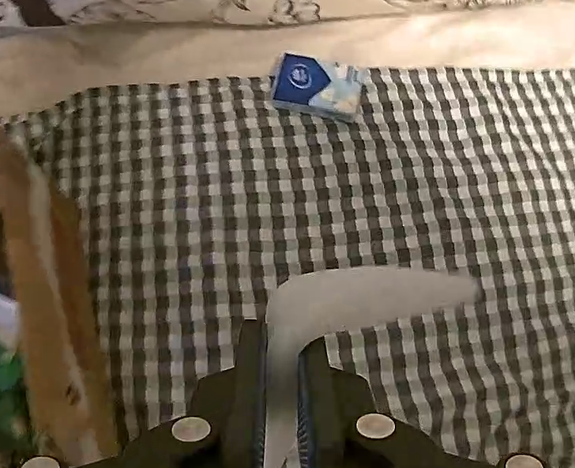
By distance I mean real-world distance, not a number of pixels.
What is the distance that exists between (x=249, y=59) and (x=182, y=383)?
0.905 ft

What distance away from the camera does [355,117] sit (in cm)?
39.4

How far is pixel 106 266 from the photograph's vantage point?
0.34m

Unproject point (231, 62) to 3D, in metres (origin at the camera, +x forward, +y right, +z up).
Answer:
(0.410, -0.050, 0.152)

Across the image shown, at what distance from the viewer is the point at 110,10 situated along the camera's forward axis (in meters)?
0.35

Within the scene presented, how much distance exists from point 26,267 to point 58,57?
27.3 cm

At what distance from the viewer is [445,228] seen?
36.4 centimetres

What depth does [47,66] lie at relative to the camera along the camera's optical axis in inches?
15.97

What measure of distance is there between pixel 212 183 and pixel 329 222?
0.10 m

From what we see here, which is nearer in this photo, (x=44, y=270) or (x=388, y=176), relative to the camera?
(x=44, y=270)

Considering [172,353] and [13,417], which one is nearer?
[13,417]

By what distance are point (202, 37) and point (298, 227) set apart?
0.672ft

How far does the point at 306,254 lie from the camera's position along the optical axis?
35.5cm

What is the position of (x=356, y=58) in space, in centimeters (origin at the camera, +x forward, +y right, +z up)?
(40.5, 6.1, 15.4)

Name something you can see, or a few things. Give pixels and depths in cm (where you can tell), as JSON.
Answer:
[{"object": "open cardboard box", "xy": [43, 224]}, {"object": "thin white curved strip", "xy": [358, 299]}, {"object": "blue tissue pack", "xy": [319, 85], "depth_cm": 39.4}, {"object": "black-and-white checked cloth", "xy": [532, 184], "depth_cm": 38.0}]

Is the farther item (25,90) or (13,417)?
(25,90)

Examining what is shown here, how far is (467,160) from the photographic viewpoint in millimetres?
387

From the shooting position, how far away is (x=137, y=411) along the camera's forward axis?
306mm
